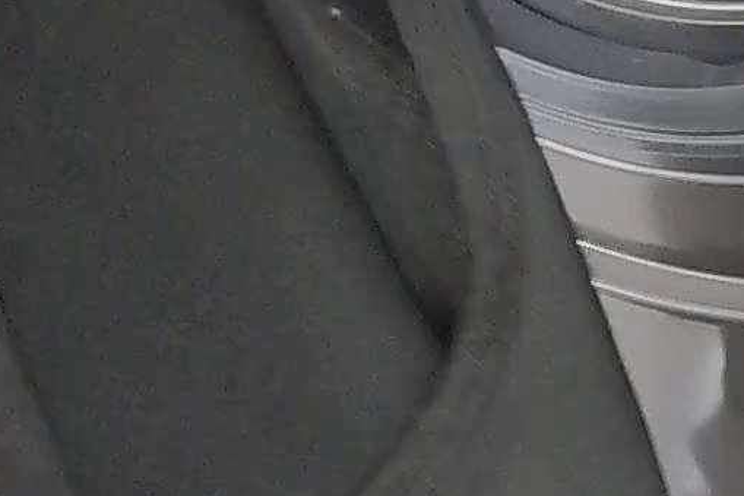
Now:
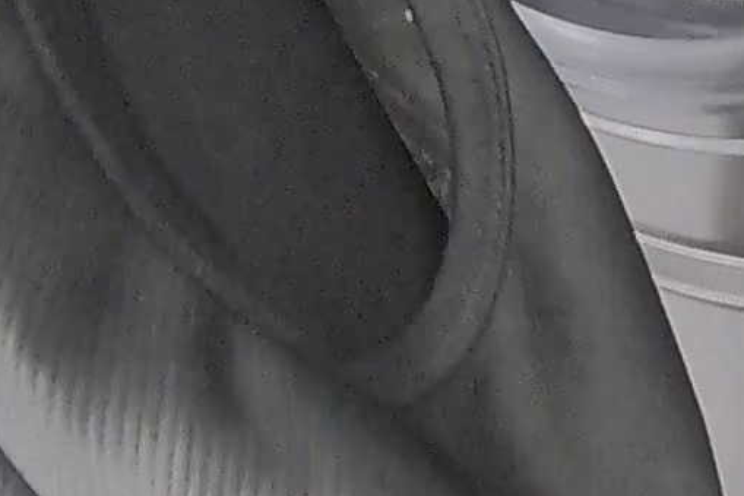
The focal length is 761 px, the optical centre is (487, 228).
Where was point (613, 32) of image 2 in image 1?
[559, 66]
